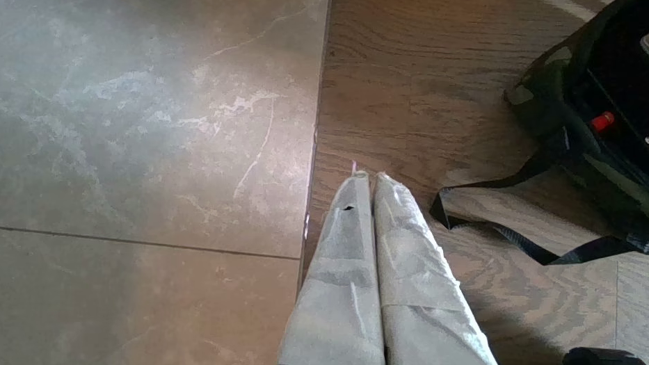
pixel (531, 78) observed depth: 0.573 m
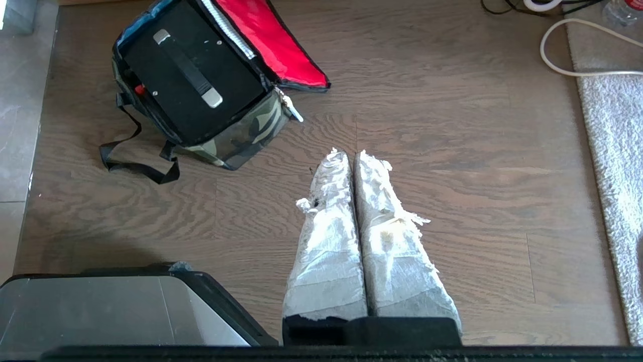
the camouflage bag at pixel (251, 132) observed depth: 0.593 m
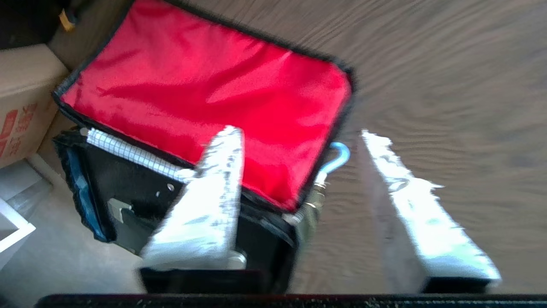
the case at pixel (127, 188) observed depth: 0.315 m
